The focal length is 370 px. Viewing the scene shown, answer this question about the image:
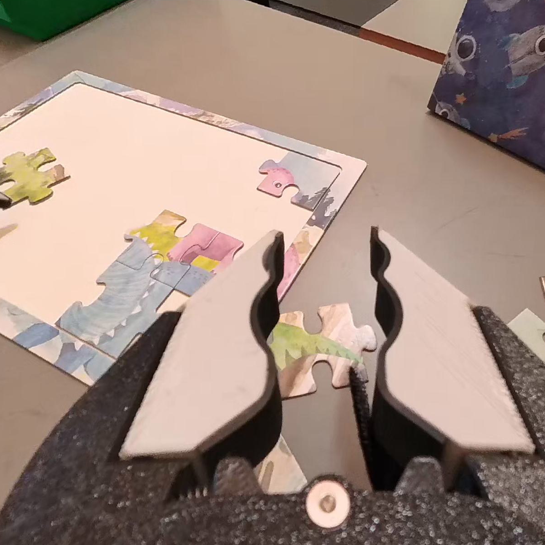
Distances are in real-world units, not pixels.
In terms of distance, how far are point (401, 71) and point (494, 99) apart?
113mm

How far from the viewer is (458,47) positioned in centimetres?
25.3

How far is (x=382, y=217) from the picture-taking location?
0.779ft

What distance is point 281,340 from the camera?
20.1 cm

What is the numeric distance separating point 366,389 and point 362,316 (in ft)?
0.134

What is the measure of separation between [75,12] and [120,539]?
0.525 meters

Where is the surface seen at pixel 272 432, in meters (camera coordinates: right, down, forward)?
(0.001, 0.033, 0.077)

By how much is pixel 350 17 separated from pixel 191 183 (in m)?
0.292

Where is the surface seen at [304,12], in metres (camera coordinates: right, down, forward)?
(0.041, -0.303, 0.424)

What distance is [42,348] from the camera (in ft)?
0.723

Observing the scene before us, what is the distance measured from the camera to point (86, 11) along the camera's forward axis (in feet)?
1.448

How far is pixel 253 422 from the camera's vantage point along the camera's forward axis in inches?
2.75

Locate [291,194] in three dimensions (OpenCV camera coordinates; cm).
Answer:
(1.7, -5.5, 26.1)

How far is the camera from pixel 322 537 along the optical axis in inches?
1.89

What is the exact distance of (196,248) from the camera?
0.801ft

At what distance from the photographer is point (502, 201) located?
0.755ft
